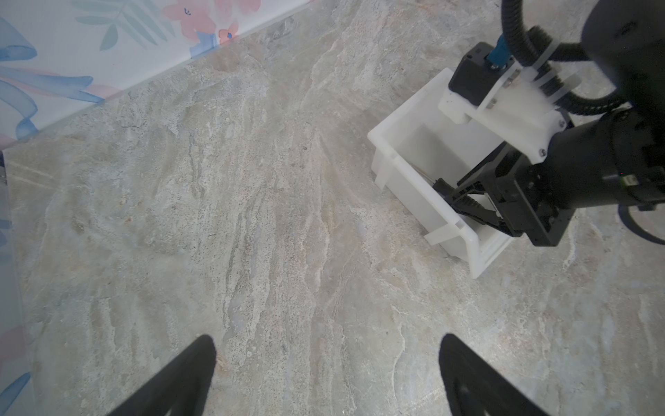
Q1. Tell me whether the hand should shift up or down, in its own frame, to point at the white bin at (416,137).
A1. up

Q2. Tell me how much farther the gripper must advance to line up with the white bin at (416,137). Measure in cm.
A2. approximately 25.7 cm

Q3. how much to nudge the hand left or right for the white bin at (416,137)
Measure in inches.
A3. right: 4.6 in

